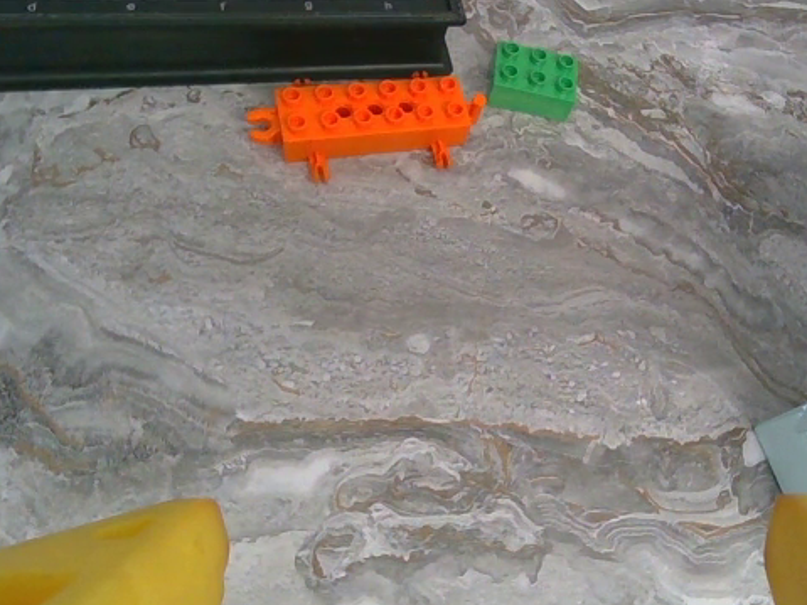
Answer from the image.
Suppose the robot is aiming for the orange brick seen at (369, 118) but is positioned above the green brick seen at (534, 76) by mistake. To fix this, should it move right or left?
left
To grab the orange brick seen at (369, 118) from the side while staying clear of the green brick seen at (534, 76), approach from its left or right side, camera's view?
left
